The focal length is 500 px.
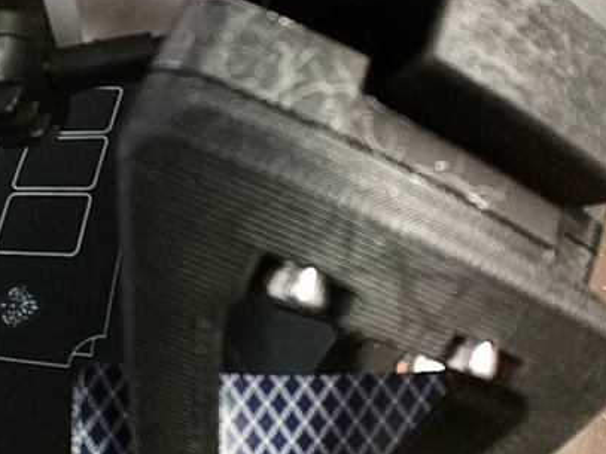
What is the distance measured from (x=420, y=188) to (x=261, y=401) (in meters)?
0.041

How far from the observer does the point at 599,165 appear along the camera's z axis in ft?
0.140

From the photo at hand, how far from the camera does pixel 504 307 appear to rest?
0.157 feet

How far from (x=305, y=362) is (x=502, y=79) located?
16.2 cm

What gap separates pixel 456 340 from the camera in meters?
0.051

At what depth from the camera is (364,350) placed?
107mm

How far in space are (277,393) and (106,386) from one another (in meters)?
0.026

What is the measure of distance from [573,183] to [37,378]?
0.197m

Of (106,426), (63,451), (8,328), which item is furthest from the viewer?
(8,328)

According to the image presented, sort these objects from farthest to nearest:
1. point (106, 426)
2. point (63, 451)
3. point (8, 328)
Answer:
point (8, 328)
point (63, 451)
point (106, 426)

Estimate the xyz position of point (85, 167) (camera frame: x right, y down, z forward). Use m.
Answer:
(-0.105, -0.031, 0.228)

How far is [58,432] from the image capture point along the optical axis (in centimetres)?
16.5

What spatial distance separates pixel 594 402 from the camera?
2.05 inches

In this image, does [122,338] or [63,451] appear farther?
[122,338]

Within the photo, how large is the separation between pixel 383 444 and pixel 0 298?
0.620ft

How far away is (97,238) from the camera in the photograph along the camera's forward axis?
20.8 cm

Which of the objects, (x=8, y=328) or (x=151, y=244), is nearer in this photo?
(x=151, y=244)

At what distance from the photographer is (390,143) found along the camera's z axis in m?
0.045

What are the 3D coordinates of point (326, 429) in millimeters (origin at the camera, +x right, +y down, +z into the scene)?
(4, 29, 69)

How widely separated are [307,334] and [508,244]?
0.153m

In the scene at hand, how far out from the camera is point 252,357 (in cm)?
18.7

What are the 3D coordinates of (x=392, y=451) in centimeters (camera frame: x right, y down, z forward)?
(1.4, 3.3, 6.9)

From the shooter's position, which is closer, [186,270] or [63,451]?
[186,270]
